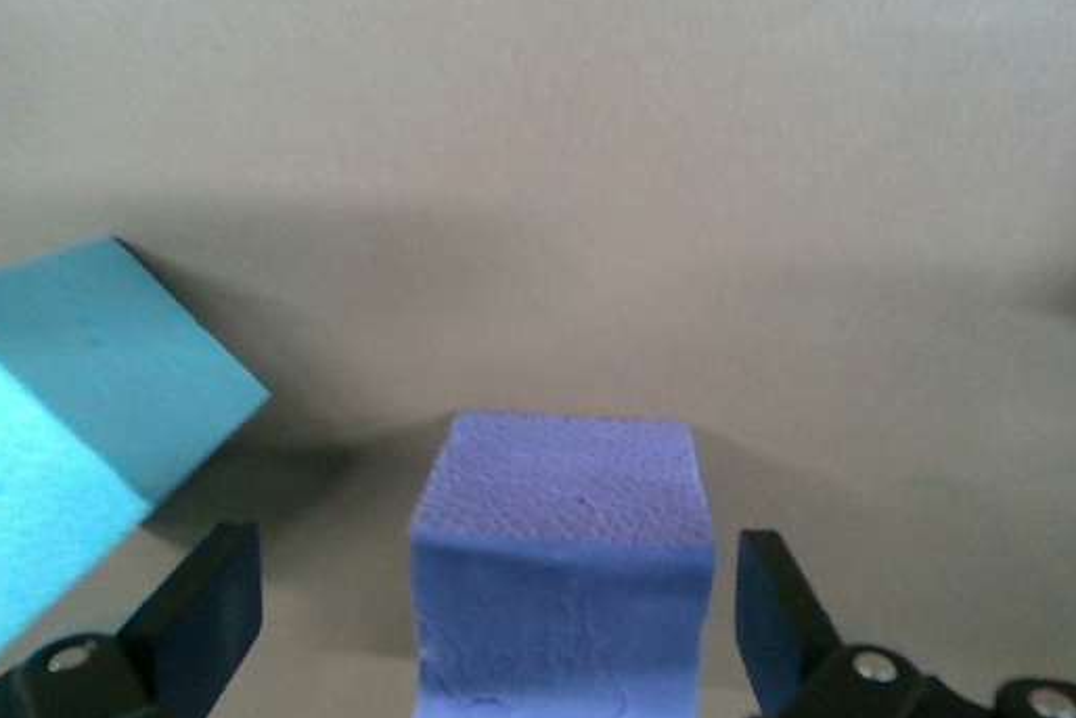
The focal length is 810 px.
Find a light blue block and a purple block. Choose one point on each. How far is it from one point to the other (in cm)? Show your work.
Light blue block: pixel (53, 392), depth: about 15.1 cm
Purple block: pixel (559, 532), depth: about 15.3 cm
Offset across the image: about 9.9 cm
Depth offset = 15.3 - 15.1 = 0.2 cm
Total distance = sqrt(offset across the image^2 + depth offset^2) = sqrt(9.9^2 + 0.2^2) = 9.9 cm
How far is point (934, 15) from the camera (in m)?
0.178
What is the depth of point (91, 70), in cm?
19.4
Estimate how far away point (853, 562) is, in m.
0.208
